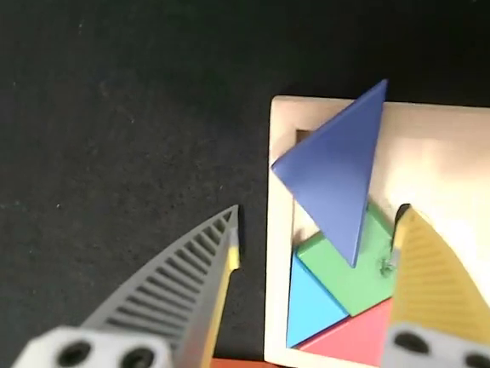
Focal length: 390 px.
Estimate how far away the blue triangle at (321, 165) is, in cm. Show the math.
Actual span ≈ 2.9 cm
Edges: (279, 158), (370, 173)
Span in pixels = √((370 − 279)² + (173 − 158)²) = 92 px
Distance = focal length × actual span / span in pixels = 390 × 2.9 / 92 = 12.3 cm
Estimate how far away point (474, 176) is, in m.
0.130
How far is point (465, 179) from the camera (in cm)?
13.1
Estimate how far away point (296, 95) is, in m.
0.134
